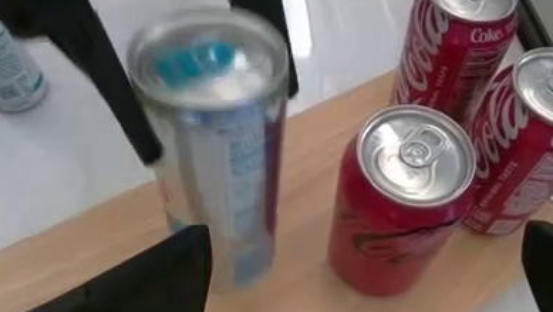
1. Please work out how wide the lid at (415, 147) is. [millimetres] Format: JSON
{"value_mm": 54}
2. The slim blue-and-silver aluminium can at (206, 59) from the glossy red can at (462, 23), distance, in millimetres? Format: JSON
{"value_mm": 167}
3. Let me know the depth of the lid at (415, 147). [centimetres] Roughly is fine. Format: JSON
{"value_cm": 21}
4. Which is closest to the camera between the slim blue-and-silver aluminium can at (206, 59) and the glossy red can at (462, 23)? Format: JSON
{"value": "slim blue-and-silver aluminium can"}
